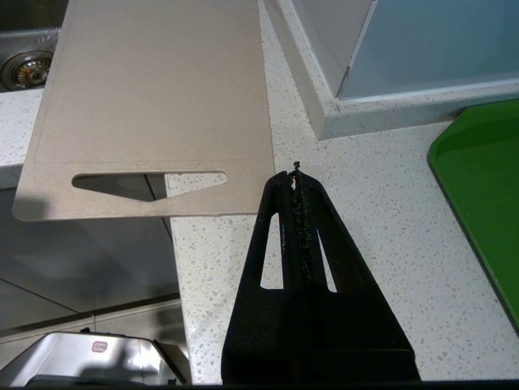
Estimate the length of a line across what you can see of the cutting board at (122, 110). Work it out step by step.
Actual size ~ 24.9 cm
Endpoints: (39, 110), (268, 110)
Size in the image = 268 - 39 = 229 px
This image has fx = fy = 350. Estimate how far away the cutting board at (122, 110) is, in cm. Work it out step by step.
Depth = focal length * actual size / size in the image = 350 * 24.9 / 229 = 38.1 cm
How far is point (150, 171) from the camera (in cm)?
34.6
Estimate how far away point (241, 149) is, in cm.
36.9
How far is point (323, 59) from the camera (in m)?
0.37
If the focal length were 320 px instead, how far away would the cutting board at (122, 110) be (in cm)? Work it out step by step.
Depth = focal length * actual size / size in the image = 320 * 24.9 / 229 = 34.8 cm
